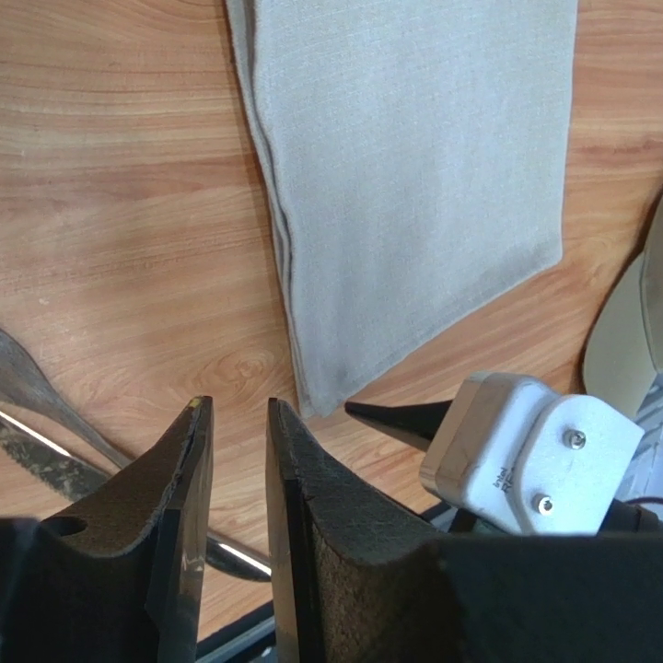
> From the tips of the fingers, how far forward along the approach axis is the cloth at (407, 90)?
Approximately 225 millimetres.
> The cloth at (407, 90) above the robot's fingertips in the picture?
Yes.
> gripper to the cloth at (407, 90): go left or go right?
That's right.
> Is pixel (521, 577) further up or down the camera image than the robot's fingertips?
In the camera image, pixel (521, 577) appears further down.
